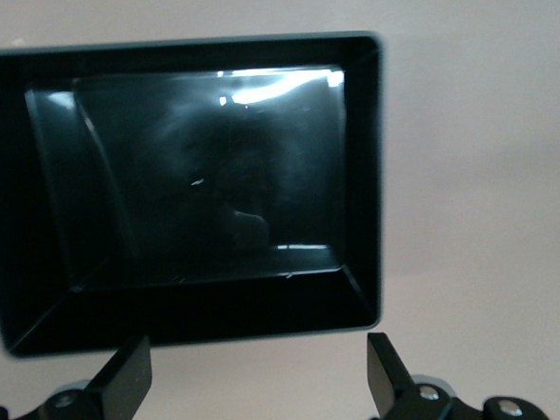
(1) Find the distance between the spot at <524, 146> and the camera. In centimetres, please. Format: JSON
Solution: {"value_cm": 38.7}
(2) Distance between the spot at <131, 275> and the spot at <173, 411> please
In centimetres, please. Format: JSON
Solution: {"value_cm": 18.8}
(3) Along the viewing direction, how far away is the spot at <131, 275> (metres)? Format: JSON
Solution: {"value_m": 0.408}
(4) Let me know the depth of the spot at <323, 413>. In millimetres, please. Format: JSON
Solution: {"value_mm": 471}
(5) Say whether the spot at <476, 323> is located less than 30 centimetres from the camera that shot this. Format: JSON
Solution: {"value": false}
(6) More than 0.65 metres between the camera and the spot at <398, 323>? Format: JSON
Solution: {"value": false}
